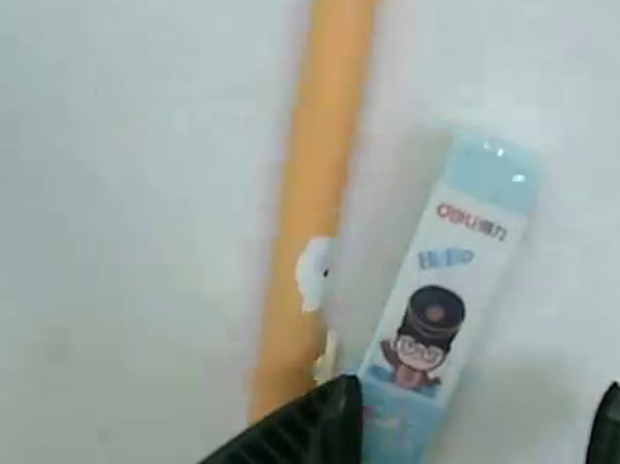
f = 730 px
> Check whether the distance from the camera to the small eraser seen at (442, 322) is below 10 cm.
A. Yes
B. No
B
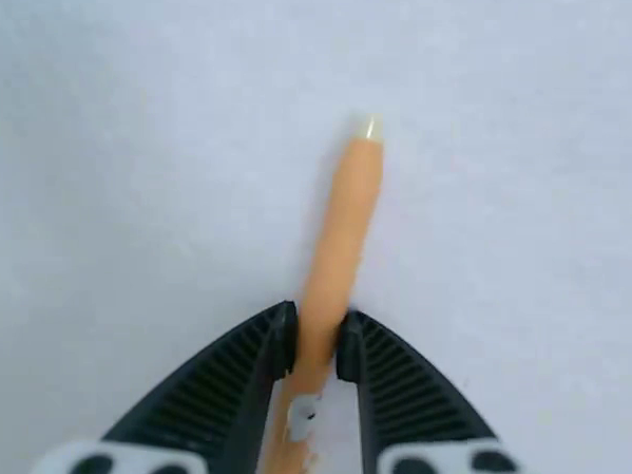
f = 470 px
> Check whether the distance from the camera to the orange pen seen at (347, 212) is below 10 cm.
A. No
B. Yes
A
